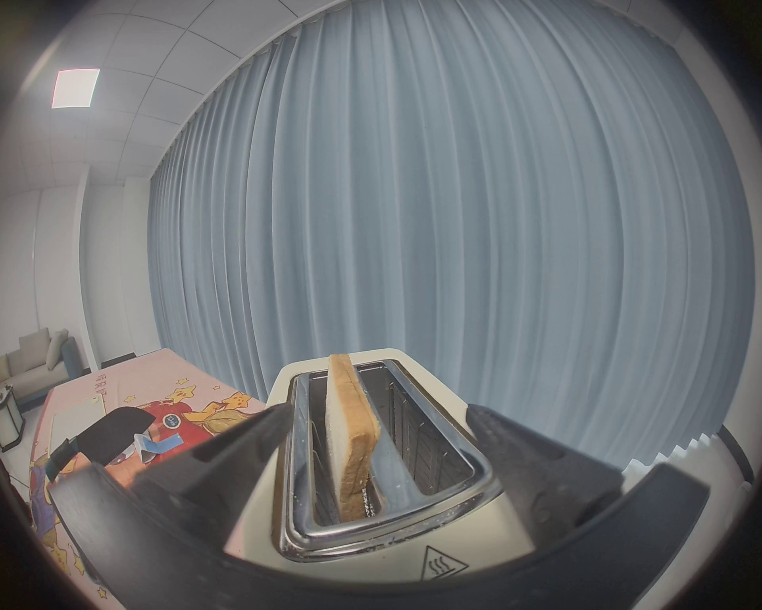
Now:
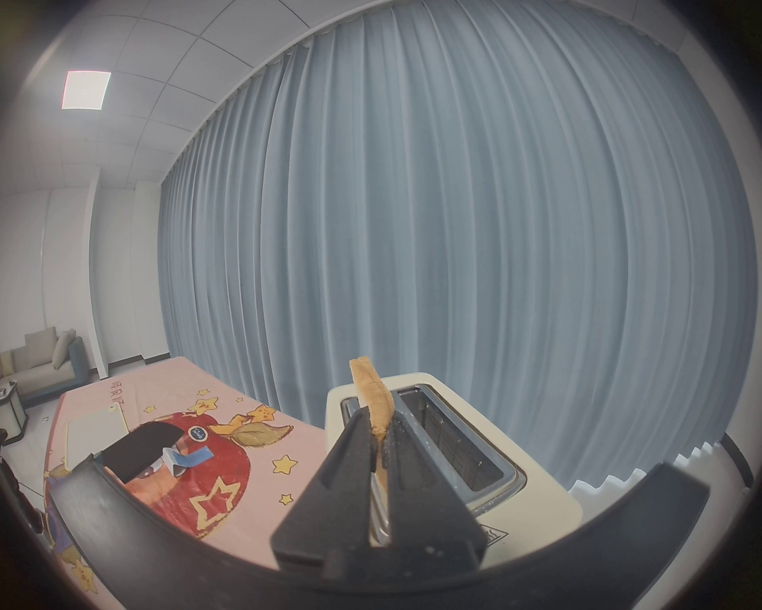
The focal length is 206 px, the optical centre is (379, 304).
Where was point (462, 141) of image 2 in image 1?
[448, 121]
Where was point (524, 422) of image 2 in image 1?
[517, 411]
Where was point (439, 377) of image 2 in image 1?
[428, 365]
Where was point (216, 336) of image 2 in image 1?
[205, 329]
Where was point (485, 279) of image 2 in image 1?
[473, 262]
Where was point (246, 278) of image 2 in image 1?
[232, 269]
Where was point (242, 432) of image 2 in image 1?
[214, 419]
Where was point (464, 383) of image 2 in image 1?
[454, 370]
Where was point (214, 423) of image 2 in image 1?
[189, 411]
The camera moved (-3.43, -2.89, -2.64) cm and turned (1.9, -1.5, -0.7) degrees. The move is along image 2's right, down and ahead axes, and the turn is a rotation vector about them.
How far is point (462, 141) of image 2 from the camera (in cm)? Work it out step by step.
Same point in image 1: (448, 121)
Lens distortion: too large to triangulate
Depth by eye ≈ 58.4 cm
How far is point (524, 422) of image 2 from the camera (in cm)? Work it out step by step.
Same point in image 1: (517, 411)
Lens distortion: too large to triangulate
Depth by eye ≈ 66.5 cm
